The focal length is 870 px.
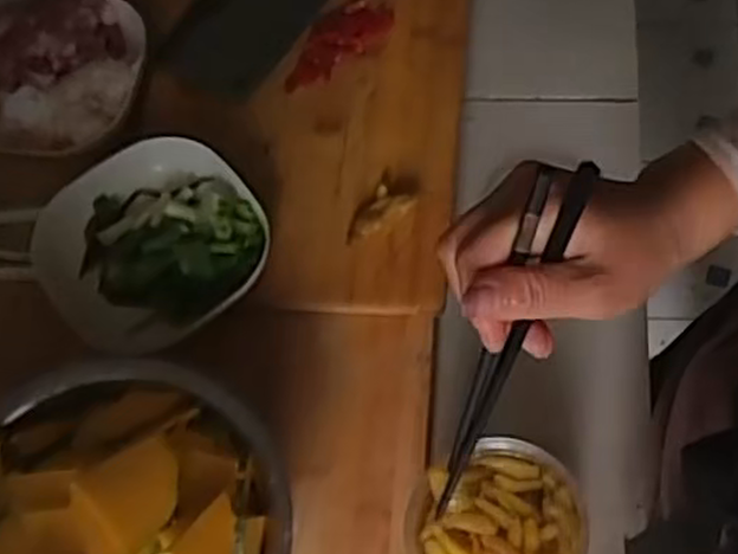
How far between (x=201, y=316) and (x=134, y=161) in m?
0.13

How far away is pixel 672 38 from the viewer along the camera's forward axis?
163.7cm

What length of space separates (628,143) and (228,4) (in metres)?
0.33

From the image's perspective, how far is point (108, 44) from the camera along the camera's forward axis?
0.73 metres

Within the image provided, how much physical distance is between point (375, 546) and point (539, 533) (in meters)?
0.12

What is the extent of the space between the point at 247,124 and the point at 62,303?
178 millimetres

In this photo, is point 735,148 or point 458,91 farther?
point 458,91

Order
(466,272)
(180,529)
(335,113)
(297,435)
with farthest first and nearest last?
(335,113), (297,435), (180,529), (466,272)

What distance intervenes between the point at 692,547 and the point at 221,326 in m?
0.34

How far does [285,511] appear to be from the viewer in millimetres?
499

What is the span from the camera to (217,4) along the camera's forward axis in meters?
0.71

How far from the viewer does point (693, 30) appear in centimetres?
162.9

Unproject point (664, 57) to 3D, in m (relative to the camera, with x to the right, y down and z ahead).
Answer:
(0.568, -0.424, 1.631)

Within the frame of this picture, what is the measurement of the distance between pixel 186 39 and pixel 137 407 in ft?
1.02

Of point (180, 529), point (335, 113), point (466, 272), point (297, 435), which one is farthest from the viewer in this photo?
point (335, 113)

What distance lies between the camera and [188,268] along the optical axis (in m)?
0.61

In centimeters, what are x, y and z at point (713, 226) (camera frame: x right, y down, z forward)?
(15.6, -2.3, 37.8)

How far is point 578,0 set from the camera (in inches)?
27.99

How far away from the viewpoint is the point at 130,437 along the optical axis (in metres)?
0.52

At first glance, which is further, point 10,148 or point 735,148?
point 10,148

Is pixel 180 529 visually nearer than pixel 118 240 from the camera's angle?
Yes

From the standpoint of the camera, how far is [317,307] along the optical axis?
61.2 centimetres

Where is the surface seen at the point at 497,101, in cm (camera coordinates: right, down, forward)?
(10.3, -14.0, 69.2)
